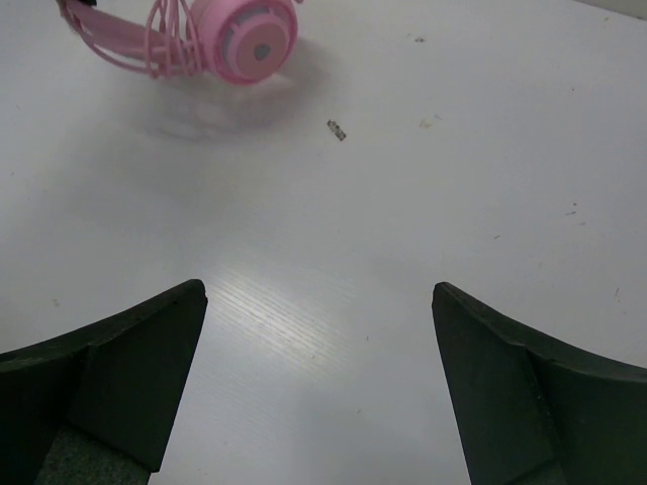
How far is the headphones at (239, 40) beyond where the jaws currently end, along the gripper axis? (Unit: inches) Roughly 10.9 in ahead of the tips.
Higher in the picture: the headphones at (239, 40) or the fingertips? In the picture, the headphones at (239, 40) appears higher than the fingertips.
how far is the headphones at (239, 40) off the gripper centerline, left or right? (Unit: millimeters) Estimate: 78 mm left.
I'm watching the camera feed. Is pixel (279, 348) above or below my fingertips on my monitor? In the photo, pixel (279, 348) is below the fingertips.
